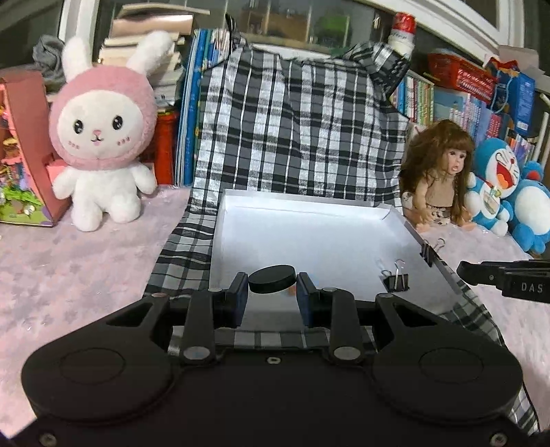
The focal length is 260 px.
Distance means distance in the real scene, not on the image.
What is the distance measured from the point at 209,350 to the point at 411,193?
1.809 ft

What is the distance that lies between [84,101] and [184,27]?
0.239 metres

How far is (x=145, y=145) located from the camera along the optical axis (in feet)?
1.091

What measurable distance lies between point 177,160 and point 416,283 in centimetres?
44.4

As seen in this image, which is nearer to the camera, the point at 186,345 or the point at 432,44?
the point at 186,345

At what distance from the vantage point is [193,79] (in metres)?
0.382

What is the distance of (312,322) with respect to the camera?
0.320ft

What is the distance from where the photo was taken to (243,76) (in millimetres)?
381

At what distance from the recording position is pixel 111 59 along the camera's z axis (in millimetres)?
332

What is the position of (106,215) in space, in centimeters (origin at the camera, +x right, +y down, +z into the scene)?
(-26.7, -0.2, 34.9)

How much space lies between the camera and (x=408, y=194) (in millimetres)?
502

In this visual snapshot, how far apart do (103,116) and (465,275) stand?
1.502 feet

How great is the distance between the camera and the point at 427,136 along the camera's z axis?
0.442 m

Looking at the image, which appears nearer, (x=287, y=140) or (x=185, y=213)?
(x=185, y=213)

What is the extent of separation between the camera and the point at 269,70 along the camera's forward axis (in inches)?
15.33

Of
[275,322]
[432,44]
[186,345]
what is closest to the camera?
[186,345]

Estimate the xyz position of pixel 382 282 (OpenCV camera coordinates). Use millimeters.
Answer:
(143, 86, 305)

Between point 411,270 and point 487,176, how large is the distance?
1.310 feet

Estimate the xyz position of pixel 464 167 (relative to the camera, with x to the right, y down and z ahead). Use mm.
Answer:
(422, -108, 444)

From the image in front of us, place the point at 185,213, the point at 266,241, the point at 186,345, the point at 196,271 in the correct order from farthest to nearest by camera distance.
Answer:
the point at 185,213
the point at 266,241
the point at 196,271
the point at 186,345

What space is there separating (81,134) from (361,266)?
0.411 meters

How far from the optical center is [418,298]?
28.2 centimetres

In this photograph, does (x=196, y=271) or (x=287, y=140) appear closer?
(x=196, y=271)
